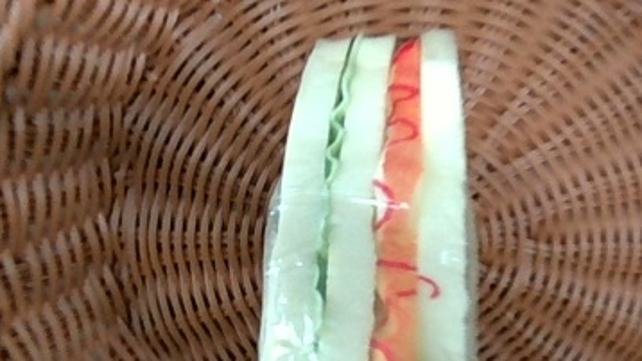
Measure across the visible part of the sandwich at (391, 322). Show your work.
Real size ≈ 4.9 cm
Endpoints: (263, 316), (474, 327)
Size in the image = sqrt((474 - 263)^2 + (327 - 316)^2) = 211 px
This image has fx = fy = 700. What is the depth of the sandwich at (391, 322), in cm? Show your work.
Distance = focal length * real size / size in the image = 700 * 4.9 / 211 = 16.3 cm
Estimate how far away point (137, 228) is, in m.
0.251
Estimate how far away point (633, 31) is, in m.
0.240
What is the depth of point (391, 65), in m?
0.185
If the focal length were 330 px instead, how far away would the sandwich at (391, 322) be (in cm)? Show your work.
Distance = focal length * real size / size in the image = 330 * 4.9 / 211 = 7.7 cm
